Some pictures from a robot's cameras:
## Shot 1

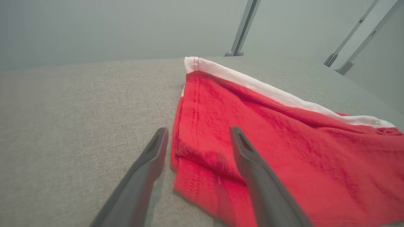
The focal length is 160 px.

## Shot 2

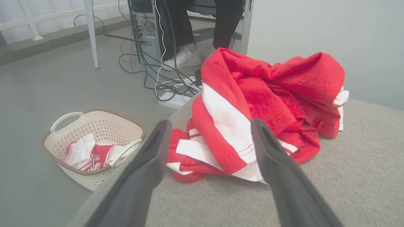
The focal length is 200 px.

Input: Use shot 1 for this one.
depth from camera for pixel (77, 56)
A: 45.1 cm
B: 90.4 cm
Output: A: 45.1 cm
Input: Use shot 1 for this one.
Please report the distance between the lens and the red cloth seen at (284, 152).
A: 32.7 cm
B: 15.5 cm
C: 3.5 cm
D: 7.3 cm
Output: B: 15.5 cm
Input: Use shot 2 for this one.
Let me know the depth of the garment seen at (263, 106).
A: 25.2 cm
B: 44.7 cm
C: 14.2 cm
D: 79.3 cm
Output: A: 25.2 cm
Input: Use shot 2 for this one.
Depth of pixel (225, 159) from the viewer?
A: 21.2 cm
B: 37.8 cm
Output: A: 21.2 cm
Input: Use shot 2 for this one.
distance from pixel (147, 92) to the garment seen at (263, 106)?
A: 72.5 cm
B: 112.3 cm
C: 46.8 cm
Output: B: 112.3 cm
